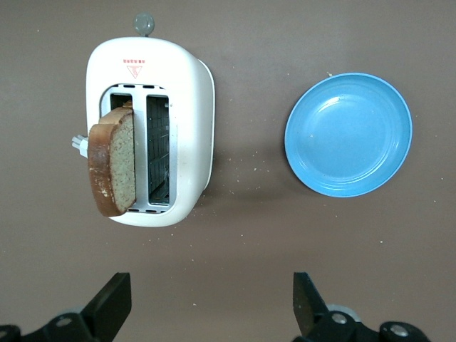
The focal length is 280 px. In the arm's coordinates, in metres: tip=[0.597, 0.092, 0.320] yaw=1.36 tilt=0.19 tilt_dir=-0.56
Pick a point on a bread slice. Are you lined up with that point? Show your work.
Bread slice: at (111, 142)
Spot straight below the gripper: (236, 160)
Offset right in the picture ≈ -0.105 m
Offset up in the picture ≈ 0.066 m
Picture right, in the arm's axes = (cos(yaw), sin(yaw)) = (cos(1.36), sin(1.36)) = (0.209, 0.978)
Picture up, in the arm's axes = (-sin(yaw), cos(yaw)) = (-0.978, 0.209)
Move = offset right × picture right + offset up × picture up = -0.105 × (0.209, 0.978) + 0.066 × (-0.978, 0.209) = (-0.086, -0.089) m
Target = tip + move = (0.597, 0.092) + (-0.086, -0.089) = (0.511, 0.003) m
Length of the move = √((-0.086)² + (-0.089)²) = 0.124 m
Lined up (within 0.02 m)? 0.124 ≥ 0.02, so no
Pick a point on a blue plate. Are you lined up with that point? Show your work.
Blue plate: at (349, 130)
Spot straight below the gripper: (236, 160)
Offset right in the picture ≈ 0.187 m
Offset up in the picture ≈ 0.050 m
Picture right, in the arm's axes = (cos(yaw), sin(yaw)) = (cos(1.36), sin(1.36)) = (0.209, 0.978)
Picture up, in the arm's axes = (-sin(yaw), cos(yaw)) = (-0.978, 0.209)
Move = offset right × picture right + offset up × picture up = 0.187 × (0.209, 0.978) + 0.050 × (-0.978, 0.209) = (-0.010, 0.193) m
Target = tip + move = (0.597, 0.092) + (-0.010, 0.193) = (0.587, 0.285) m
Length of the move = √((-0.010)² + 0.193²) = 0.193 m
Lined up (within 0.02 m)? 0.193 ≥ 0.02, so no
